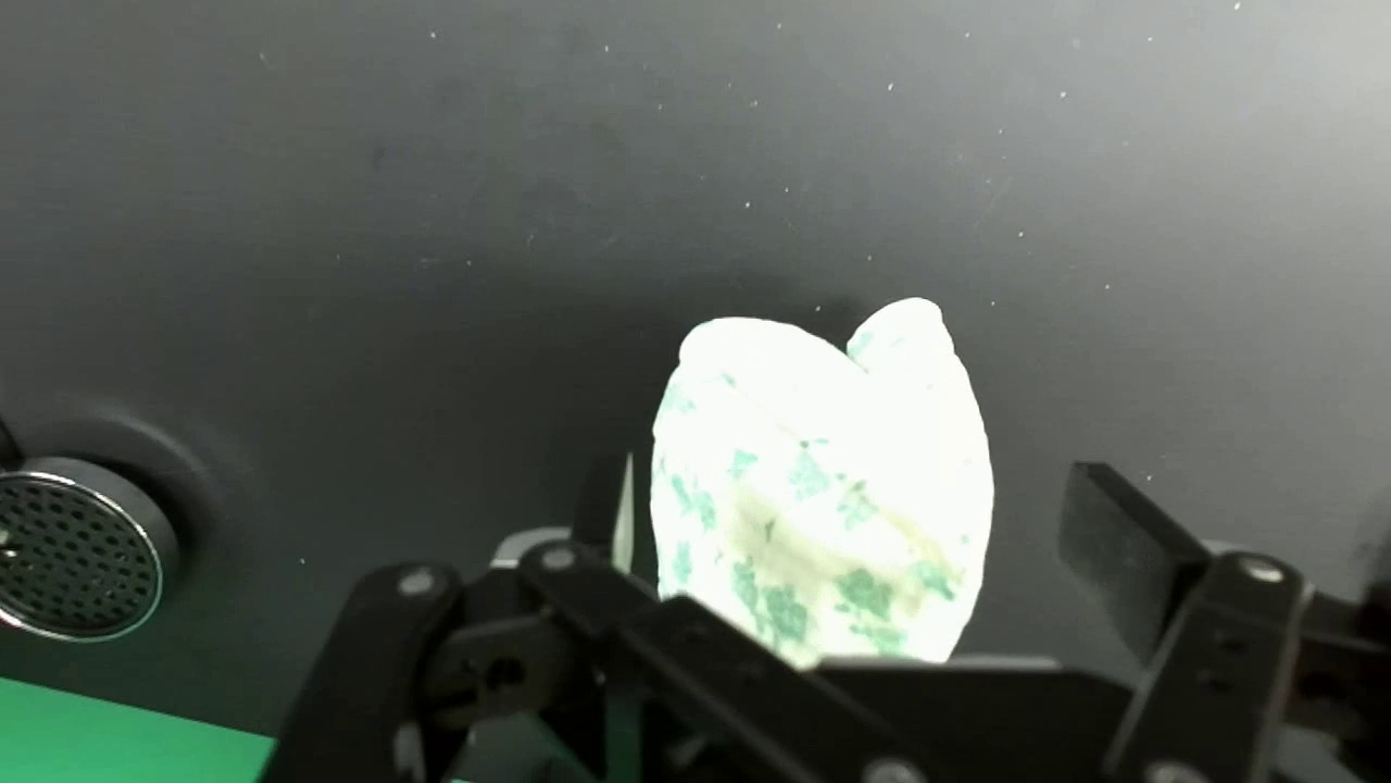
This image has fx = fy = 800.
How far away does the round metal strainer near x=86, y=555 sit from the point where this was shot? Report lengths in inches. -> 14.1 inches.
